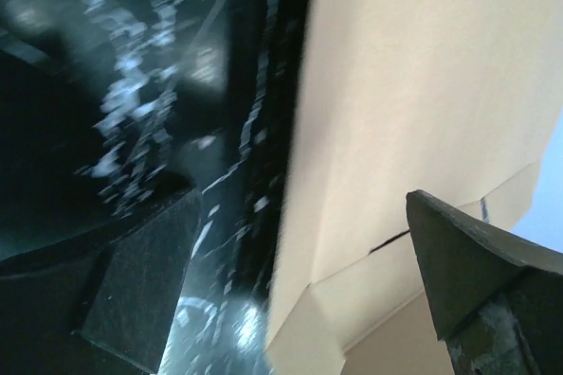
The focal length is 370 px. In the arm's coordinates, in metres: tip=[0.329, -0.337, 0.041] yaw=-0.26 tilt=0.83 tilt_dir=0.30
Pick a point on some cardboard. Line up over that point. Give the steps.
Cardboard: pixel (451, 26)
Spot straight below the gripper: (255, 170)
Offset right in the picture ≈ 0.153 m
Offset up in the picture ≈ 0.051 m
Picture right, in the arm's axes = (cos(yaw), sin(yaw)) = (cos(-0.26), sin(-0.26)) = (0.966, -0.257)
Picture up, in the arm's axes = (-sin(yaw), cos(yaw)) = (0.257, 0.966)
Move = offset right × picture right + offset up × picture up = 0.153 × (0.966, -0.257) + 0.051 × (0.257, 0.966) = (0.161, 0.010) m
New position = tip + move = (0.329, -0.337) + (0.161, 0.010) = (0.490, -0.327) m
Length of the move = √(0.161² + 0.010²) = 0.161 m
Lined up before the move (within 0.02 m)? 0.161 ≥ 0.02, so no
